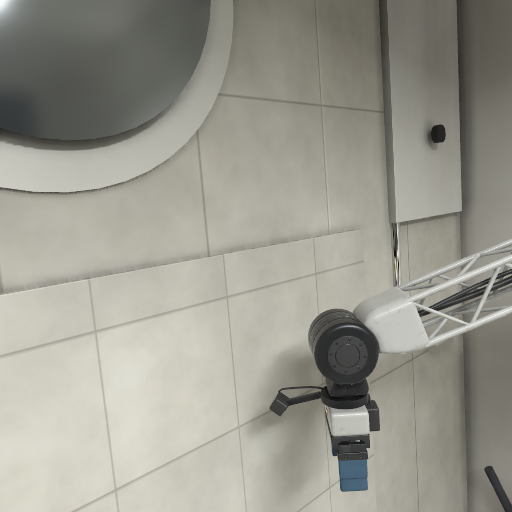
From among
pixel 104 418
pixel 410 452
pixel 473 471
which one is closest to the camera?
pixel 104 418

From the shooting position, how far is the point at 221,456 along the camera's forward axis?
76.1 cm

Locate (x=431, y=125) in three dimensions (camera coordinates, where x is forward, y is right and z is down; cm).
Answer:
(116.8, 43.3, -32.2)

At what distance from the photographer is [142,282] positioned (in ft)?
2.14

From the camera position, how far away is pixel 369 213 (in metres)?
1.04

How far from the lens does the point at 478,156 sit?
1.28m

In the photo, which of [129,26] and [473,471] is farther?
[473,471]

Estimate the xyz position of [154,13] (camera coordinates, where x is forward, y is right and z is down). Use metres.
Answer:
(0.633, -0.136, -0.324)

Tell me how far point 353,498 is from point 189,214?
2.385 ft

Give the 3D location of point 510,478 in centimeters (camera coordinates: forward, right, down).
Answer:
(134.3, 72.1, 63.1)

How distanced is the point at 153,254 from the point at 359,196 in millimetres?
511

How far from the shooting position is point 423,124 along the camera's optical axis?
3.744 ft

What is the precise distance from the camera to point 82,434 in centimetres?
60.3

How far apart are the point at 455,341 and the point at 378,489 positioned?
18.97 inches

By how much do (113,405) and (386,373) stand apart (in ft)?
2.27

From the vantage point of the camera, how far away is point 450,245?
130.7 centimetres

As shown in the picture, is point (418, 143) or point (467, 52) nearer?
point (418, 143)

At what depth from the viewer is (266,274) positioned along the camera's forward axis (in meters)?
0.81

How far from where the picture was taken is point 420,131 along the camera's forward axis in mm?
1133

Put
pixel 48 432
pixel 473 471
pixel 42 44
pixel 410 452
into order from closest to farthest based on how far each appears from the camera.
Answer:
pixel 42 44 < pixel 48 432 < pixel 410 452 < pixel 473 471

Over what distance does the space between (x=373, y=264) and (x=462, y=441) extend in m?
0.73

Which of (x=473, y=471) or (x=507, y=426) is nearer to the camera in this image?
(x=507, y=426)

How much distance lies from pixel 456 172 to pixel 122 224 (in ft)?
3.19
